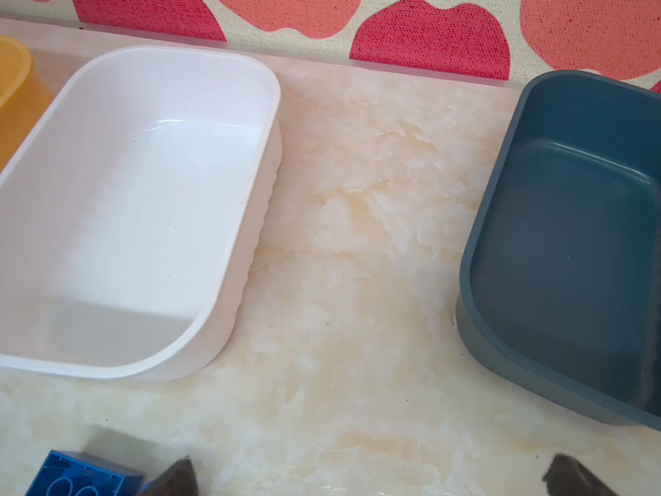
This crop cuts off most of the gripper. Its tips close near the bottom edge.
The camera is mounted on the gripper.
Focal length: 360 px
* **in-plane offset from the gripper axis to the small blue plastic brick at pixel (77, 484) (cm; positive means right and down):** [-16.3, 10.4]
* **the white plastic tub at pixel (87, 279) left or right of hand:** left
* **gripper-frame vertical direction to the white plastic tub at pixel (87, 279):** down
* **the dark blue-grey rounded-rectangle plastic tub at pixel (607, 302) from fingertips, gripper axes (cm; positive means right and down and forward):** [18.0, 5.6, 17.2]
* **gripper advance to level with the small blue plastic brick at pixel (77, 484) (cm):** 7.1
